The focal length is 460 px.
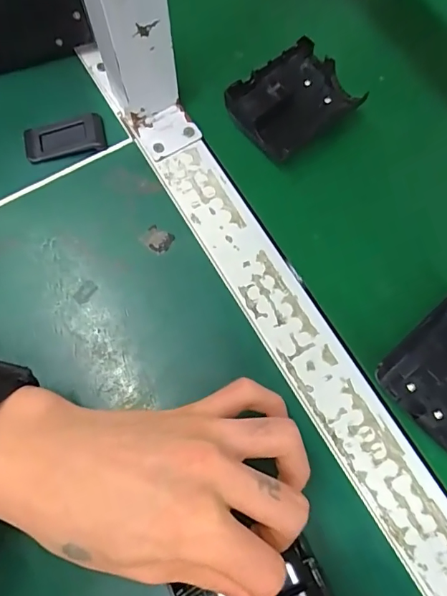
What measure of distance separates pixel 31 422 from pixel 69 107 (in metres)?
0.23

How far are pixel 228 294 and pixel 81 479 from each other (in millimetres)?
144

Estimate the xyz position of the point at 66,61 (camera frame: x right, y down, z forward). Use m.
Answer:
(-0.120, -0.181, 0.351)

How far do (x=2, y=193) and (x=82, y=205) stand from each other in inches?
2.18

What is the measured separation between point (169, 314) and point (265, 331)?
0.204ft

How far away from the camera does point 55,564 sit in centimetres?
24.9

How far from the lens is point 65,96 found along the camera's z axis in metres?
0.34

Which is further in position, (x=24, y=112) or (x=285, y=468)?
(x=24, y=112)

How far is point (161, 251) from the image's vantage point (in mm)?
304

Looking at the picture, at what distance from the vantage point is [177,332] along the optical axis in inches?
11.40

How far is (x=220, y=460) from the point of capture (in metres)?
0.20

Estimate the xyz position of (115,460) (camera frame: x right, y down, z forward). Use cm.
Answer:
(-4.6, 7.0, 19.7)

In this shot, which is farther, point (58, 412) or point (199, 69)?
point (199, 69)

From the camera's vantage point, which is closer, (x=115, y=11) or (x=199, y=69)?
(x=115, y=11)

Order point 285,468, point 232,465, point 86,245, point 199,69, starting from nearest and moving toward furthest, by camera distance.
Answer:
point 232,465 < point 285,468 < point 86,245 < point 199,69

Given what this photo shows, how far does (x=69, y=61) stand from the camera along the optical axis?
0.35m

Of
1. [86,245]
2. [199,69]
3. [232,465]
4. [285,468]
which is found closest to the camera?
[232,465]

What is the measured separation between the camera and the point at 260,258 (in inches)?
11.99

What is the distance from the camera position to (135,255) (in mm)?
305

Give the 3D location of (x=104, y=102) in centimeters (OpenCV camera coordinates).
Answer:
(-8.9, -14.8, 34.6)

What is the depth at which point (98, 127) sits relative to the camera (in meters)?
0.33

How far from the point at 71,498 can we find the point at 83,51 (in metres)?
0.32

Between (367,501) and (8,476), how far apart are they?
0.19 metres
